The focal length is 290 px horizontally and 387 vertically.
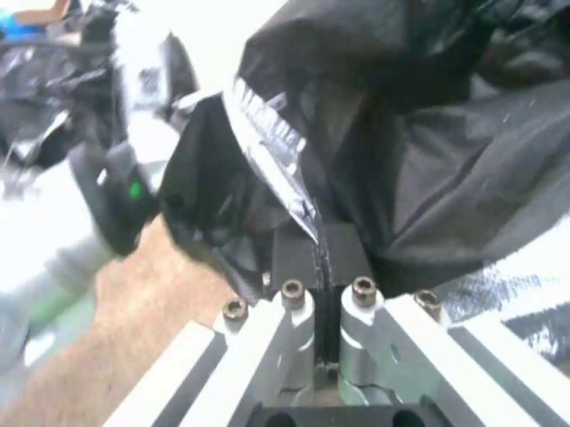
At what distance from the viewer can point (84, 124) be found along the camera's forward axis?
1.916ft

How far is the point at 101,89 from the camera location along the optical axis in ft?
2.002

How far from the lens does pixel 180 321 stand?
65.6 cm

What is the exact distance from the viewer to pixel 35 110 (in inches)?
23.08

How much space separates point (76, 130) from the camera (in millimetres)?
574

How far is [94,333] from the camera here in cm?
64.3

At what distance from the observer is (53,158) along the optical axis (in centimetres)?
55.5
